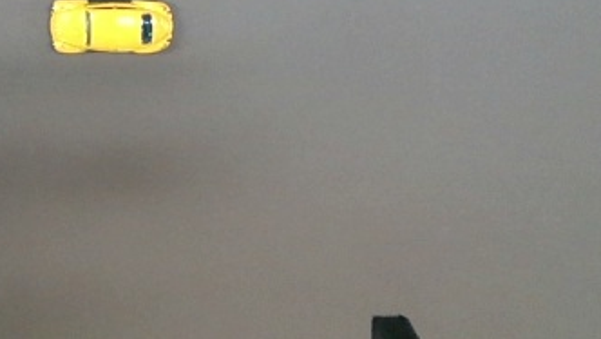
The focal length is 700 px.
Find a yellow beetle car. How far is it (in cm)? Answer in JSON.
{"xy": [84, 24], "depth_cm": 58.1}
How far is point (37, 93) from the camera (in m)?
0.634
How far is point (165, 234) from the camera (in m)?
0.654
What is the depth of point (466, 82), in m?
0.621
